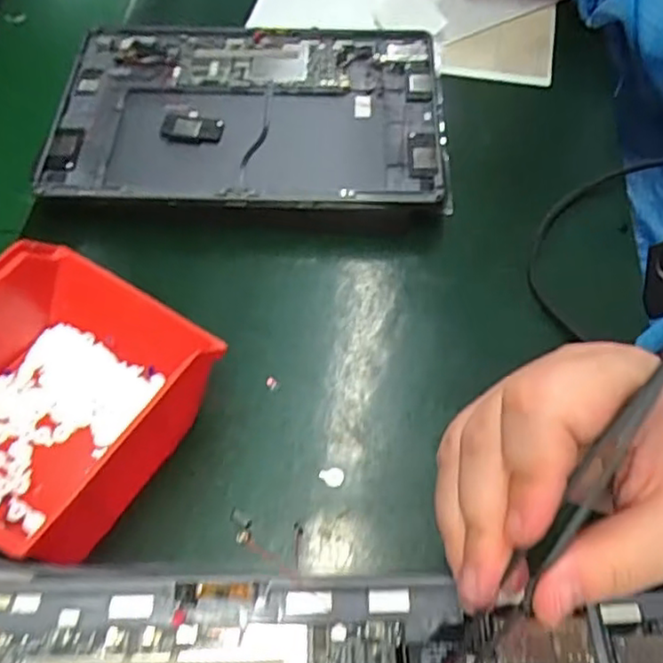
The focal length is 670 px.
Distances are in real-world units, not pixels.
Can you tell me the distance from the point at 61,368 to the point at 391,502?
0.192 m

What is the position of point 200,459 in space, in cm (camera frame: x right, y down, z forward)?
(-6.9, 6.8, 35.5)

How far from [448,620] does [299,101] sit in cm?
35.3

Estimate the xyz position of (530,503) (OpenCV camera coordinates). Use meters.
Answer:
(0.054, 0.046, 0.182)

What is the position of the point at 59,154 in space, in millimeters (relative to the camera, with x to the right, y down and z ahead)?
(-170, -111, 422)

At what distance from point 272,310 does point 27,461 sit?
0.155 m

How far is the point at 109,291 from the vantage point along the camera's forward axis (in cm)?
36.4

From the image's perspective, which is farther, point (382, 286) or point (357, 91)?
point (357, 91)

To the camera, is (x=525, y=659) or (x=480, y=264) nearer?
(x=525, y=659)

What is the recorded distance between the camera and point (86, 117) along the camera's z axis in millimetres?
440

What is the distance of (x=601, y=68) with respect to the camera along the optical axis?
1.721 ft

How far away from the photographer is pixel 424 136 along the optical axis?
0.436 meters

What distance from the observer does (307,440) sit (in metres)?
0.356

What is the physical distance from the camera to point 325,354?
383mm

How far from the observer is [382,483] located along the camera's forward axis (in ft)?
1.137

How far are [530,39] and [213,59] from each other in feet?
0.792

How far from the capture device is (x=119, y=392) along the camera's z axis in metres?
0.364

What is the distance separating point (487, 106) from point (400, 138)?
0.356 feet

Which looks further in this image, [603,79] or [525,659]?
[603,79]

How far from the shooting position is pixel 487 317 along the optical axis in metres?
0.393

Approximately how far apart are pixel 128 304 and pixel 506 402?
238mm

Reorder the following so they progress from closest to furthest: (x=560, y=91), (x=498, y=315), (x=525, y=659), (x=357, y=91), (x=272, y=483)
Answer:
(x=525, y=659) → (x=272, y=483) → (x=498, y=315) → (x=357, y=91) → (x=560, y=91)

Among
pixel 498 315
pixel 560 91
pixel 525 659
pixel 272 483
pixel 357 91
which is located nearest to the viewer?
pixel 525 659
